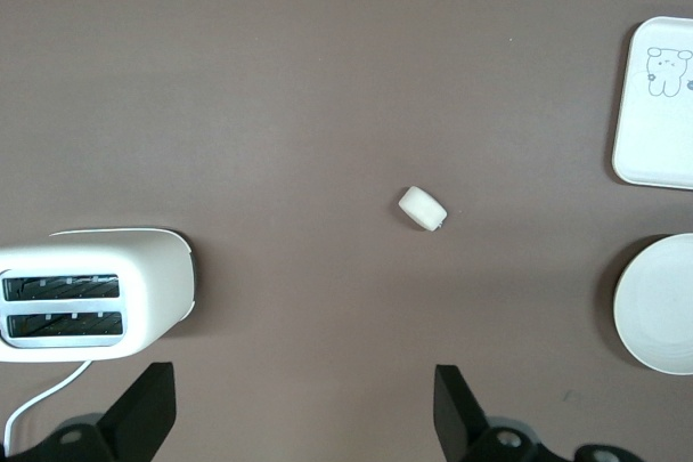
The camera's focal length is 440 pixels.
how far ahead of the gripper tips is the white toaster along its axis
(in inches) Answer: 12.0
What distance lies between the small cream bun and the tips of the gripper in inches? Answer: 17.4
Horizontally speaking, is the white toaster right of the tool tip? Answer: No.
